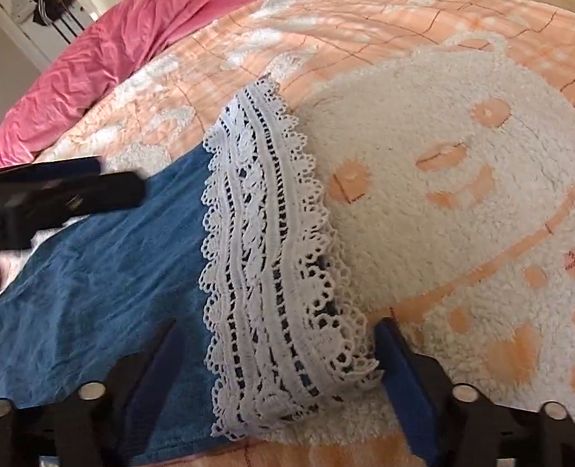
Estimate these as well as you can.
### does the point at (x=20, y=71) sit closer to the lens than the spot at (x=98, y=287) does
no

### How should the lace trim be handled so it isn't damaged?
Grasp it gently together with the cloth beneath, and avoid snagging or pulling its holes and scalloped edges.

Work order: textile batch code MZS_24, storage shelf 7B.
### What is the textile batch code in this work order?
MZS_24

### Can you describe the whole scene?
A blue piece of fabric with a wide white lace trim lies on a patterned orange and cream cover. Dark gripper parts reach in from the bottom and left edges, and some bright pink fabric is visible at the upper left.

### Compute the depth of the point at (x=387, y=160) in camera coordinates. A rough figure will do.
16 centimetres

### What's the length of the vector from the point at (x=172, y=26) to the spot at (x=98, y=287)? A rough figure will do.
74 centimetres

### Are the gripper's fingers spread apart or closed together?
The gripper is open, with its fingers spread apart.

